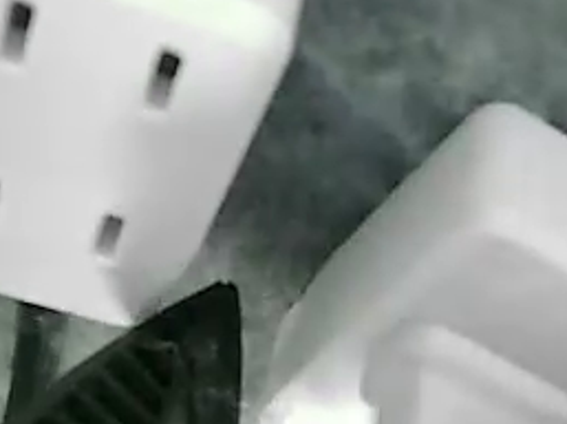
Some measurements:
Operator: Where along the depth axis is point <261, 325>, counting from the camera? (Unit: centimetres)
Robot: about 12.8 cm
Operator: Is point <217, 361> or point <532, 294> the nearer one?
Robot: point <532, 294>
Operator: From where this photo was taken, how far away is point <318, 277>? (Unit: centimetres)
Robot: about 12.0 cm
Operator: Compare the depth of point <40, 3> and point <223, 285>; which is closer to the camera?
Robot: point <40, 3>
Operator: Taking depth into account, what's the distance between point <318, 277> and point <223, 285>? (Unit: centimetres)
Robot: about 1.2 cm
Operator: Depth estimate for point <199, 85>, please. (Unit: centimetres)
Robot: about 8.3 cm
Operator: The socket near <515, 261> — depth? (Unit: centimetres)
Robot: about 9.0 cm
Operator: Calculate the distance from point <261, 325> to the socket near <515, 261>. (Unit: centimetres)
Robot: about 4.7 cm
